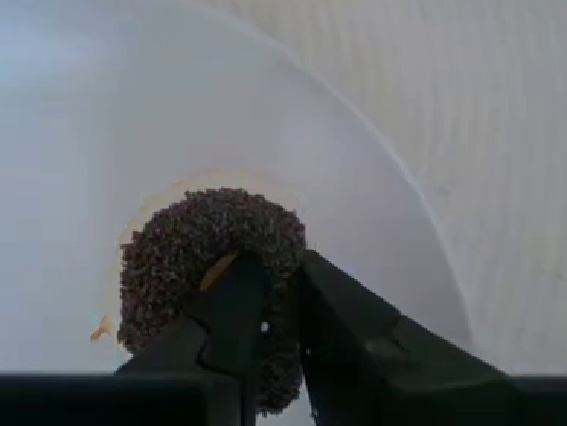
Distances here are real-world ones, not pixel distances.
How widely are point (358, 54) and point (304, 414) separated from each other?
98 mm

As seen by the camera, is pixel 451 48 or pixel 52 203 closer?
pixel 52 203

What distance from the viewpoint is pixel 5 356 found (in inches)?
4.68

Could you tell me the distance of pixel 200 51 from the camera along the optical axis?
0.395 ft

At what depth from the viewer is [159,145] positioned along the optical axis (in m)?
0.128

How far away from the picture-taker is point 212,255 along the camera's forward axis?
102mm

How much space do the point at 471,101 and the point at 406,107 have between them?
0.062ft

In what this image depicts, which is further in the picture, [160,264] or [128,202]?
[128,202]

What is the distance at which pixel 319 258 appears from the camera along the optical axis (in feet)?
0.333

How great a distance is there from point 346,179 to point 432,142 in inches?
1.42

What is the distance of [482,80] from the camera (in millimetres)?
146

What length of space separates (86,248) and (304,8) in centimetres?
9.1

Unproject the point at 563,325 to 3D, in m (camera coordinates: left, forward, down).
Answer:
(-0.073, 0.140, 0.030)

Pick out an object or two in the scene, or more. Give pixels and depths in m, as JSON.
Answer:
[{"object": "brown mini donut", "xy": [198, 267], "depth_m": 0.102}]

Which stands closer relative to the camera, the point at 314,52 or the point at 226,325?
the point at 226,325

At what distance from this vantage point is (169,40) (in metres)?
0.120

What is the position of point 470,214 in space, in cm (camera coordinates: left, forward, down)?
(-5.0, 14.1, 0.0)

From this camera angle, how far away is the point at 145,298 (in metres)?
0.101
